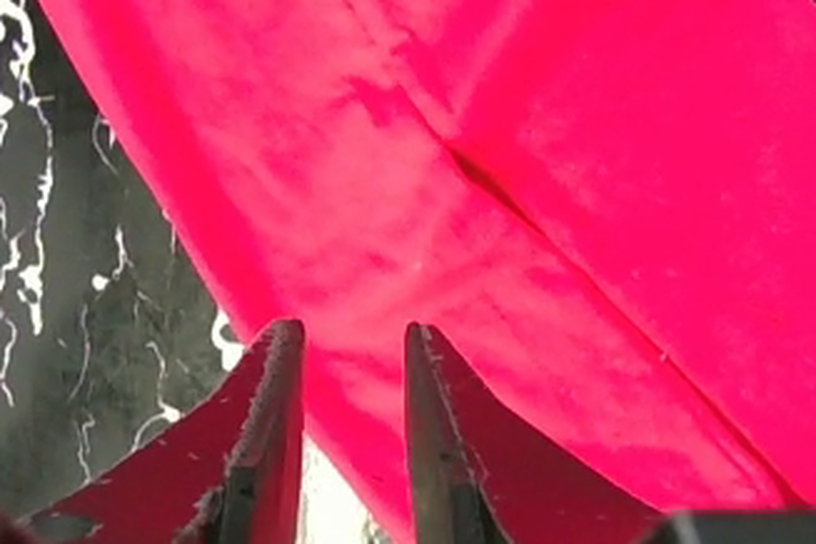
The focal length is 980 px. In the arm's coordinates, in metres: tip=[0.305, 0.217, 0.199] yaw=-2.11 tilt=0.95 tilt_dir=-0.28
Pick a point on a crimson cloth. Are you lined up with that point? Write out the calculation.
Crimson cloth: pixel (432, 48)
Going straight down, the gripper lands at: (544, 294)
Offset right in the image: about -0.035 m
Offset up in the image: about 0.083 m
Image right, in the arm's axes = (cos(yaw), sin(yaw)) = (cos(-2.11), sin(-2.11)) = (-0.513, -0.858)
Image up, in the arm's axes = (-sin(yaw), cos(yaw)) = (0.858, -0.513)
Move = offset right * image right + offset up * image up = -0.035 * (-0.513, -0.858) + 0.083 * (0.858, -0.513) = (0.089, -0.013) m
Target = tip + move = (0.305, 0.217) + (0.089, -0.013) = (0.394, 0.204) m
Length of the move = sqrt(0.089^2 + (-0.013)^2) = 0.090 m
Lined up (within 0.02 m)? 0.090 >= 0.02, so no
